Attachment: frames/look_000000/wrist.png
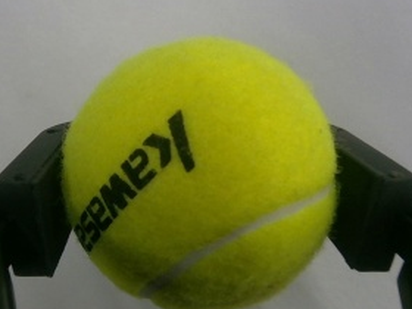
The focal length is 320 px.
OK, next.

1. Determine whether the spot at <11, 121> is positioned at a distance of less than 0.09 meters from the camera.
No.
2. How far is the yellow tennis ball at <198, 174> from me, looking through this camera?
Around 0.062 meters.
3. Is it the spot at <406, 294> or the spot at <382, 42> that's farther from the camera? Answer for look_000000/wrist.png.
The spot at <382, 42>.
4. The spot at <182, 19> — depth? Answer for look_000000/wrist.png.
Around 0.155 meters.
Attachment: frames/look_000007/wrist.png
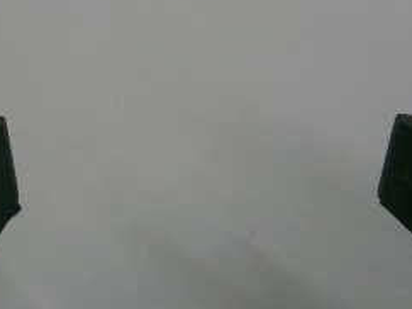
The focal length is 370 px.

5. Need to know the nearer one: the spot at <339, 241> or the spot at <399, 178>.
The spot at <399, 178>.
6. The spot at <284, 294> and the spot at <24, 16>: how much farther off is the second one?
Around 0.127 meters.
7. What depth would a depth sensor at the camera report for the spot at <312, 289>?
Around 0.133 meters.
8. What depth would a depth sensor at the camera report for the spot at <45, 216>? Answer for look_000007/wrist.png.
Around 0.152 meters.
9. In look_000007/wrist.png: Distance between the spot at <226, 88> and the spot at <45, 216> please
Around 0.111 meters.
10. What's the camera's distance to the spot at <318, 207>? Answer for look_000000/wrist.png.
Around 0.071 meters.
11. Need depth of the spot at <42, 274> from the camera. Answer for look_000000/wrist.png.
Around 0.075 meters.
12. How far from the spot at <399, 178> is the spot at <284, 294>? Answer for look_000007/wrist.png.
Around 0.063 meters.
